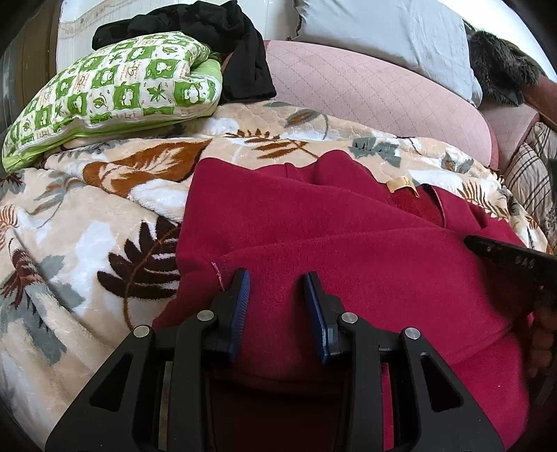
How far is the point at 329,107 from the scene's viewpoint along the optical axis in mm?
336

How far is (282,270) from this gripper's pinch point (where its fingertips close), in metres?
0.021

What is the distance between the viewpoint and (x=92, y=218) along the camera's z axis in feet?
0.449

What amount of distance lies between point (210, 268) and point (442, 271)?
0.529 ft

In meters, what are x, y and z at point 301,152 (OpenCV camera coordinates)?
(0.029, -0.086, 0.233)

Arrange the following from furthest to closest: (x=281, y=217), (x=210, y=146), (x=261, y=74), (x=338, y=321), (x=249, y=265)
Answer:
(x=261, y=74)
(x=210, y=146)
(x=281, y=217)
(x=249, y=265)
(x=338, y=321)

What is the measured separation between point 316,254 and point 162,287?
0.310 feet

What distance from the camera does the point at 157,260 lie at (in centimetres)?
12.5

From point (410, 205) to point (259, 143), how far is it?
187 mm

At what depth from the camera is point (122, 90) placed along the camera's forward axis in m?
0.187

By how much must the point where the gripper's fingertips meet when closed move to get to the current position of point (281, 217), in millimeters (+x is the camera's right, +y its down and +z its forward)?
(4, -42, 7)

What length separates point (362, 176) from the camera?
0.191 metres

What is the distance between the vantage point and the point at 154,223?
144mm

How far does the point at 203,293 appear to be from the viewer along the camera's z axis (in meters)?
0.102

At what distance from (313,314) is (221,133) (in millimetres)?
314

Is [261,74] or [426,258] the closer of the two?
[426,258]

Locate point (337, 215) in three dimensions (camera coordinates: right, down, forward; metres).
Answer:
(0.042, -0.009, 0.142)

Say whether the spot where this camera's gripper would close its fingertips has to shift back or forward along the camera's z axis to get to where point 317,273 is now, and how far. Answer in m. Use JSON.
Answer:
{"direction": "back", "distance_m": 0.022}

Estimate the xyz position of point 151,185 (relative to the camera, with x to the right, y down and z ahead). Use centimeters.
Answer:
(-10.7, -3.7, 16.1)

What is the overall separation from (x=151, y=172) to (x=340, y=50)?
0.442 metres

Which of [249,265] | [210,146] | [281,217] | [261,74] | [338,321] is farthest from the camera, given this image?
[261,74]

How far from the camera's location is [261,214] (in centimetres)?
13.7

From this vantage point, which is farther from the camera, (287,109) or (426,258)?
(287,109)

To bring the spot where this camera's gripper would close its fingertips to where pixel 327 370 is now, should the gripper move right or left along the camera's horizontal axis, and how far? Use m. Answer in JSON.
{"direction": "right", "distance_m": 0.023}

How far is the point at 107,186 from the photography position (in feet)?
0.526

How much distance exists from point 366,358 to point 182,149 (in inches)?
9.95

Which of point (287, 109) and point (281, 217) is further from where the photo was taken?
point (287, 109)
